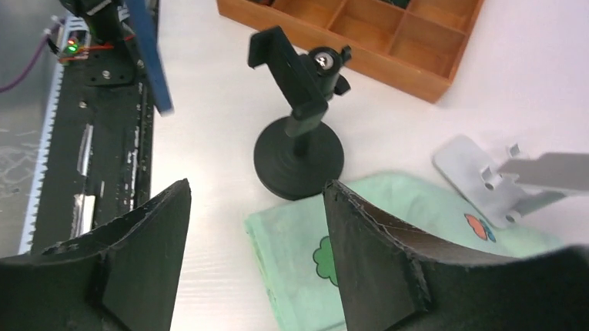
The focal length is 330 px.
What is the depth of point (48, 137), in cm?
43.5
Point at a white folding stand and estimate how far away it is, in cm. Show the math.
Location: (490, 182)
Endpoints: (502, 227), (515, 145)
Apparent span = √((515 − 502)² + (227 − 145)²) = 83 px
Actual span ≈ 9.5 cm
Depth = focal length × actual span ÷ apparent span = 330 × 9.5 ÷ 83 = 37.8 cm
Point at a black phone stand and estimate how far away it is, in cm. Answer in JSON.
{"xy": [297, 151], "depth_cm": 39.6}
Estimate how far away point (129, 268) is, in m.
0.08
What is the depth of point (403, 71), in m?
0.43
